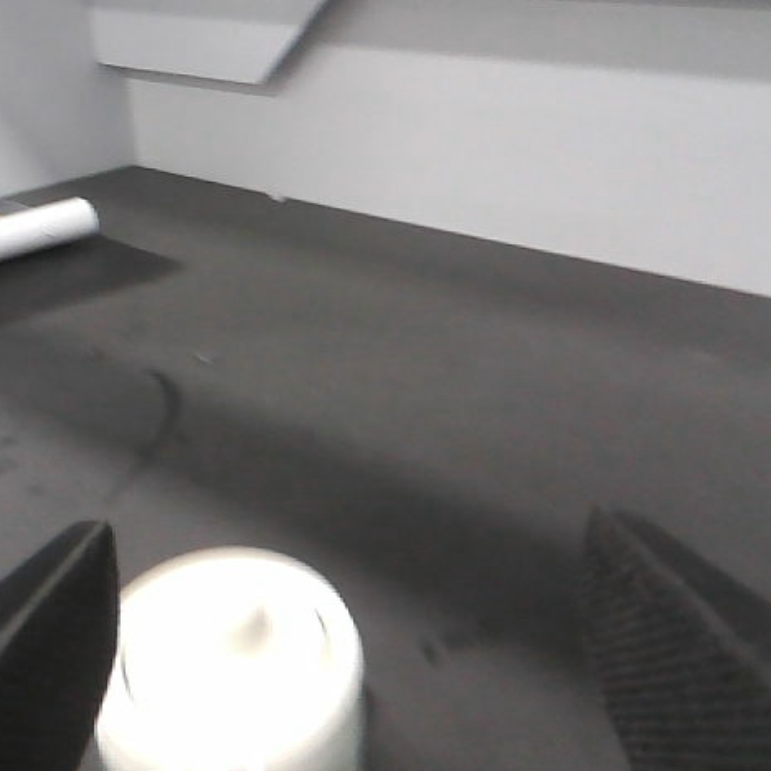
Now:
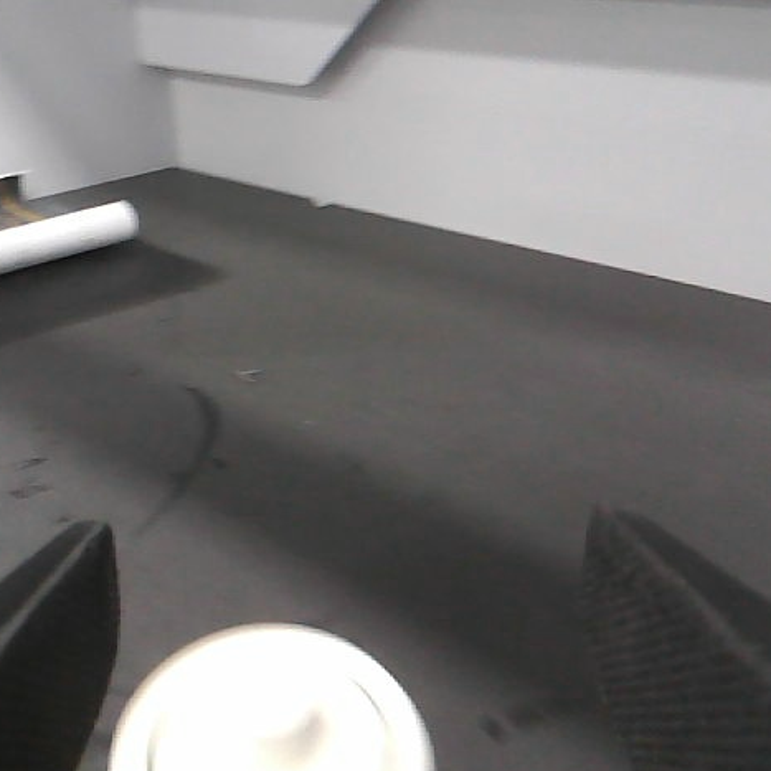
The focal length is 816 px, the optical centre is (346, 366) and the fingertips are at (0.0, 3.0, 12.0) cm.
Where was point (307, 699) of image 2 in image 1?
[257, 601]
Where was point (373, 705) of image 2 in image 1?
[318, 617]
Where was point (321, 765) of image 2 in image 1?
[268, 652]
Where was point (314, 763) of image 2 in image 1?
[264, 652]
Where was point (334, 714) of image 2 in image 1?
[279, 613]
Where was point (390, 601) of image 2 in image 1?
[340, 549]
